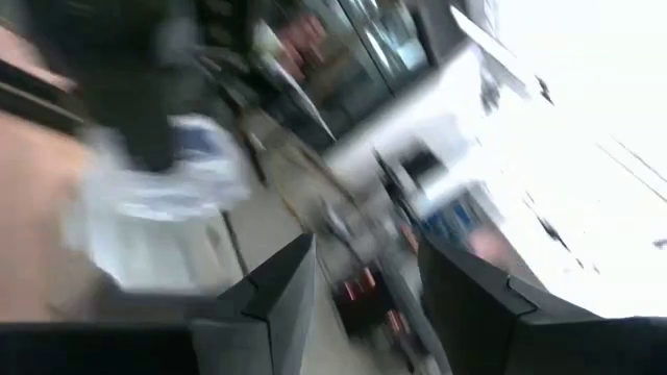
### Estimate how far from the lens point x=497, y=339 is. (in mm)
63 millimetres

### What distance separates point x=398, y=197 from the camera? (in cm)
370.2 centimetres

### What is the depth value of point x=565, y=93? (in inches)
119.8 inches

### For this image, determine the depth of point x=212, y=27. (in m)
0.197 metres

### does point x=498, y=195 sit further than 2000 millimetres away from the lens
Yes

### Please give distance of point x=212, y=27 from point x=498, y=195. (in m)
3.866 metres

